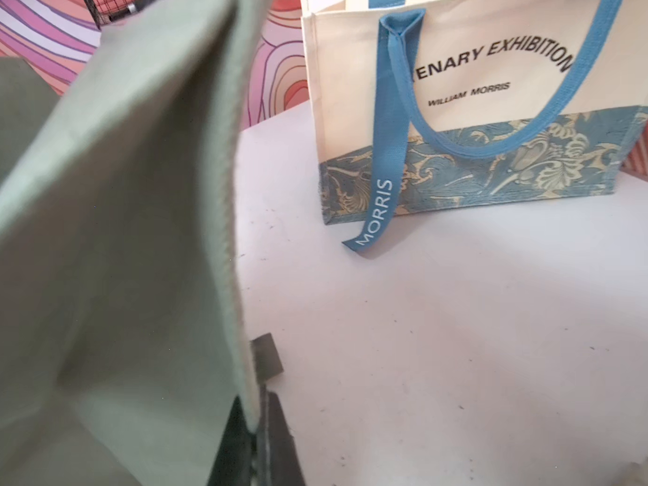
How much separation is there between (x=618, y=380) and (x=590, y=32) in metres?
0.288

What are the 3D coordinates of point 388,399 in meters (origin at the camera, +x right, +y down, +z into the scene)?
(0.056, 0.137, 0.321)

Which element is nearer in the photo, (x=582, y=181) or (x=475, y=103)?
(x=475, y=103)

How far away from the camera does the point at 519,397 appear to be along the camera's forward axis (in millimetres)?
321

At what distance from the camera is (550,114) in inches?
14.30

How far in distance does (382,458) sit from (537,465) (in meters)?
0.114

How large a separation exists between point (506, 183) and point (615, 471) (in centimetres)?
28.2

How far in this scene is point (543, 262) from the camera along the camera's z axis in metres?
0.411

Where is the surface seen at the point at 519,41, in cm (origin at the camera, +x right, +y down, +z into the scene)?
(18.8, -18.7, 35.5)

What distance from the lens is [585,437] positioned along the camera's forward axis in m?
0.302

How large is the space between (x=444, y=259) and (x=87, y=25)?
666 millimetres

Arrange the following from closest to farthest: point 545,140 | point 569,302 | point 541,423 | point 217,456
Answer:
point 217,456 → point 541,423 → point 569,302 → point 545,140

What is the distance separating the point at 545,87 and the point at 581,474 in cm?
33.7

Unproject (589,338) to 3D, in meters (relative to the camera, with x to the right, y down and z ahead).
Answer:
(0.238, 0.082, 0.354)

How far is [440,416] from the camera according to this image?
1.021 ft

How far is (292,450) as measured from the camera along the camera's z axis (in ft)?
0.238

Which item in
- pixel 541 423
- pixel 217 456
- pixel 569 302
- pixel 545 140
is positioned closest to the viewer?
pixel 217 456

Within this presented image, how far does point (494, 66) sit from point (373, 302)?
267mm

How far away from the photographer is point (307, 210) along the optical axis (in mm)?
496

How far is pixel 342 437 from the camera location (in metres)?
0.300

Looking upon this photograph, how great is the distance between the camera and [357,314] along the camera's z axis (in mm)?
378

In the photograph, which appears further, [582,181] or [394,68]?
[582,181]
